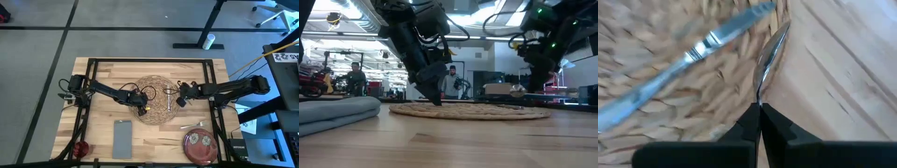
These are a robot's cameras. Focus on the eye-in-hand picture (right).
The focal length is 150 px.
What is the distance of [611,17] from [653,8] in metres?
0.04

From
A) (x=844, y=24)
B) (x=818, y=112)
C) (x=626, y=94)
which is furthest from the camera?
(x=844, y=24)

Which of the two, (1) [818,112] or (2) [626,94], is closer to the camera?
(2) [626,94]

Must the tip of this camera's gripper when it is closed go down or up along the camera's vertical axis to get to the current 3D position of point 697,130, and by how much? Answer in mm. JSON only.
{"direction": "down", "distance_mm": 26}

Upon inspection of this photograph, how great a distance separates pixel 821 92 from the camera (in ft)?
0.56

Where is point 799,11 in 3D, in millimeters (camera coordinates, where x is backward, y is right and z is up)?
(-188, 65, 90)

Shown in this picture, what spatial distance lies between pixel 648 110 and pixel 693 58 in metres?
0.07

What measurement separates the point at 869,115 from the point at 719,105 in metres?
0.17

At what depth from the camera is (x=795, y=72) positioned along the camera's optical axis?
0.566 ft

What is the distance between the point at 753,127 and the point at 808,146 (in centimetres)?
2.8

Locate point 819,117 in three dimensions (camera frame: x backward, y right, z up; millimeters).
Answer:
(-167, 80, -37)

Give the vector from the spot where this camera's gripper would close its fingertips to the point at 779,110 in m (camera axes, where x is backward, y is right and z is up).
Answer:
(-0.055, 0.024, -0.010)

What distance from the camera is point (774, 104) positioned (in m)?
0.17

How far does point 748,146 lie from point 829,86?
168 millimetres

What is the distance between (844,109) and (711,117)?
0.15m

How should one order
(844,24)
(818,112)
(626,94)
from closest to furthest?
(626,94) < (818,112) < (844,24)

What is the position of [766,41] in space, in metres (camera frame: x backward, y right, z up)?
(-0.173, 0.022, 0.048)

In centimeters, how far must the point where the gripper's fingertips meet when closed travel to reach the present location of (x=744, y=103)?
5.5

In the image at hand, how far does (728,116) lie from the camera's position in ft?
0.51

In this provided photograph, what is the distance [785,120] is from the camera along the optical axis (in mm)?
75

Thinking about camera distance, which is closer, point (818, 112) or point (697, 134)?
point (697, 134)

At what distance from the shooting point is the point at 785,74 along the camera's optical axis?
17.1 centimetres

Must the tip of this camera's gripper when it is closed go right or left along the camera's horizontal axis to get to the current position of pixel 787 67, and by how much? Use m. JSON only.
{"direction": "right", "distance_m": 0.036}

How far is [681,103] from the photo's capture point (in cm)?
14.8

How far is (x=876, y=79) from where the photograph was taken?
181 millimetres

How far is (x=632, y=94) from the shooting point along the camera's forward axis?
0.477 ft

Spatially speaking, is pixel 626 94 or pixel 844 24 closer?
pixel 626 94
